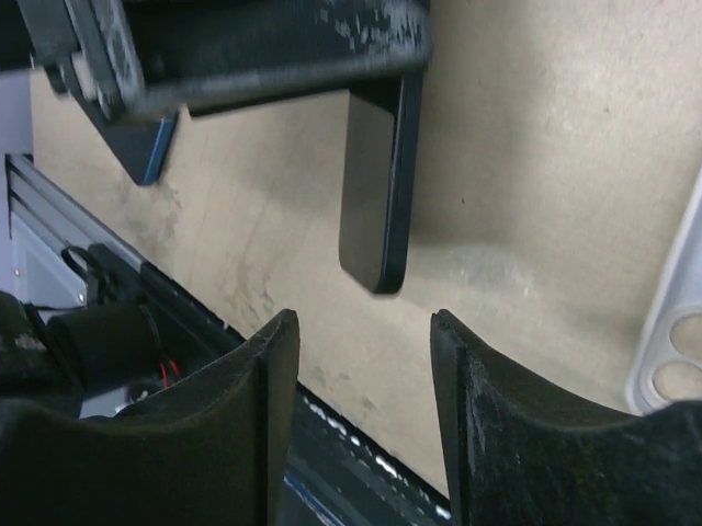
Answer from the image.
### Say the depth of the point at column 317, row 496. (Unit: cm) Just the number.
28.6

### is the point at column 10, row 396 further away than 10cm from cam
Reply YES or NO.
YES

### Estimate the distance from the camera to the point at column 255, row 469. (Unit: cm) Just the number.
9.1

